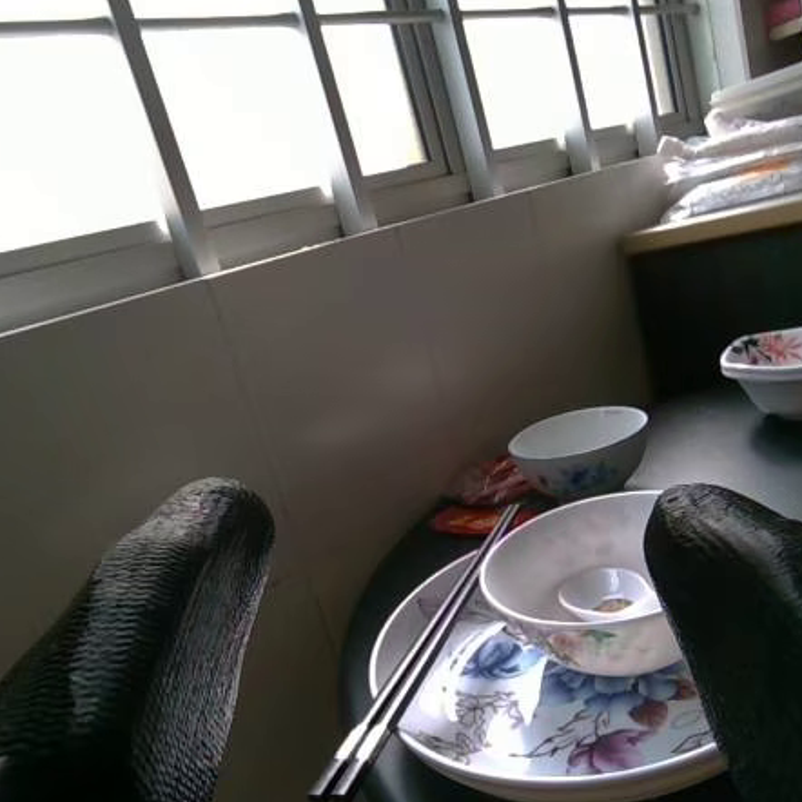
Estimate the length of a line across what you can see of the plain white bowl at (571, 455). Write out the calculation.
Real size ~ 9.5 cm
Opposite edges: (519, 466), (645, 440)
Apparent size = sqrt((645 - 519)**2 + (466 - 440)**2) = 129 px
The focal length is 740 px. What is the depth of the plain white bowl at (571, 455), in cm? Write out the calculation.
Depth = focal length * real size / apparent size = 740 * 9.5 / 129 = 54.5 cm
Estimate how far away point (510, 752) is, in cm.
33.5
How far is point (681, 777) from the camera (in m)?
0.267
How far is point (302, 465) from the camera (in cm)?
58.8
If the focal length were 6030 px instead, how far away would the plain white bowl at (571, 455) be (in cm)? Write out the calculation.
Depth = focal length * real size / apparent size = 6030 * 9.5 / 129 = 444.1 cm
